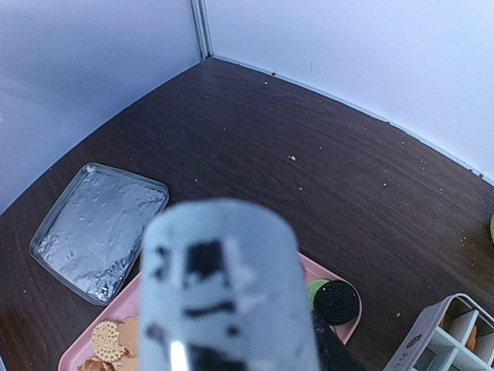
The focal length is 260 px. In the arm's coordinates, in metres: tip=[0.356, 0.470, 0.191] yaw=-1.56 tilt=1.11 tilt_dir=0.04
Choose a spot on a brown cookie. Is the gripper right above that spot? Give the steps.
Brown cookie: pixel (127, 328)
Where the gripper would land: (266, 350)
Error right in the image ~ -0.142 m
Error up in the image ~ 0.012 m
Image right, in the arm's axes = (cos(yaw), sin(yaw)) = (cos(-1.56), sin(-1.56)) = (0.011, -1.000)
Image up, in the arm's axes = (-sin(yaw), cos(yaw)) = (1.000, 0.011)
Move = error right * image right + error up * image up = -0.142 * (0.011, -1.000) + 0.012 * (1.000, 0.011) = (0.010, 0.142) m
Goal = tip + move = (0.356, 0.470) + (0.010, 0.142) = (0.366, 0.612) m
Distance to move = sqrt(0.010**2 + 0.142**2) = 0.142 m
Lined up (within 0.02 m)? 0.142 >= 0.02, so no
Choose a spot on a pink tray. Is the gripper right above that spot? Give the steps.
Pink tray: pixel (124, 305)
Where the gripper would land: (266, 350)
Error right in the image ~ -0.159 m
Error up in the image ~ 0.040 m
Image right, in the arm's axes = (cos(yaw), sin(yaw)) = (cos(-1.56), sin(-1.56)) = (0.011, -1.000)
Image up, in the arm's axes = (-sin(yaw), cos(yaw)) = (1.000, 0.011)
Move = error right * image right + error up * image up = -0.159 * (0.011, -1.000) + 0.040 * (1.000, 0.011) = (0.038, 0.159) m
Goal = tip + move = (0.356, 0.470) + (0.038, 0.159) = (0.394, 0.629) m
Distance to move = sqrt(0.038**2 + 0.159**2) = 0.163 m
Lined up (within 0.02 m)? 0.163 >= 0.02, so no
